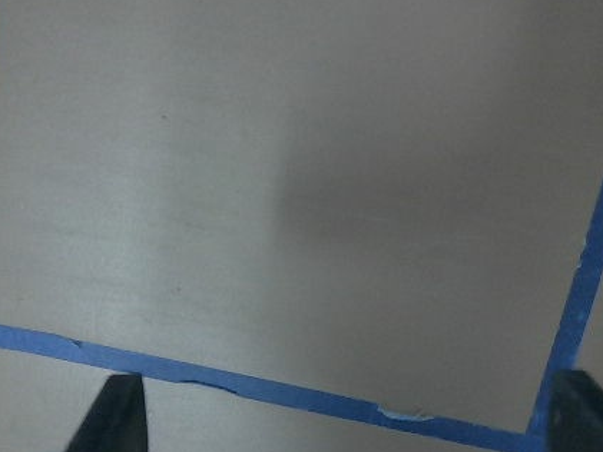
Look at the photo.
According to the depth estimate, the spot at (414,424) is 27.0 centimetres from the camera.
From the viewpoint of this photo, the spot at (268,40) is 24.1 centimetres away.
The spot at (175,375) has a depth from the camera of 27.3 centimetres.
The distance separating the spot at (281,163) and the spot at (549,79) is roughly 10.0 centimetres.
